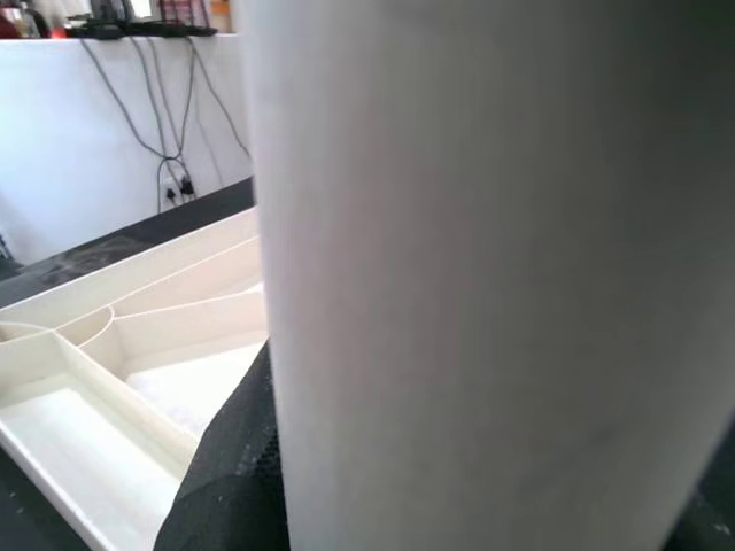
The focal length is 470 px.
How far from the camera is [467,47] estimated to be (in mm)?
42

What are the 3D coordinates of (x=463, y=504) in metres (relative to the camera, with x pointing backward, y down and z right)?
(-0.061, 0.031, 0.013)

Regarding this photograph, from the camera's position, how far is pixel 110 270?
0.973 ft

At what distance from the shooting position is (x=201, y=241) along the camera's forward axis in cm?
35.2

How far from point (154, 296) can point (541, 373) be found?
10.94 inches

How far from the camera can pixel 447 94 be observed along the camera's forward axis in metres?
0.044

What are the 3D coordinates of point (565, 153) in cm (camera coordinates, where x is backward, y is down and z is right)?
(-4.3, -1.1, 1.9)

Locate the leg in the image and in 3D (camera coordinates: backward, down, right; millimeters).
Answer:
(493, 277), at (-49, 1, 13)

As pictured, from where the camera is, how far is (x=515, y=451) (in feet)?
0.187

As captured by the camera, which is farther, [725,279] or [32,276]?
[32,276]

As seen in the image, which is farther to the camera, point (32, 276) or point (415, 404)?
point (32, 276)

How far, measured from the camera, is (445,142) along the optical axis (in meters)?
0.045

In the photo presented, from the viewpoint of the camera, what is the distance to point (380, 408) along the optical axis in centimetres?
5.8

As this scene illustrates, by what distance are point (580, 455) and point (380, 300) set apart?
0.103 feet

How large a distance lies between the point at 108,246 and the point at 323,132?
0.384 metres

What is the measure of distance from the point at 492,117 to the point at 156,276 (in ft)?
1.015

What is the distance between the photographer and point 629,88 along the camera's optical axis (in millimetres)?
41

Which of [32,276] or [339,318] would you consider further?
[32,276]
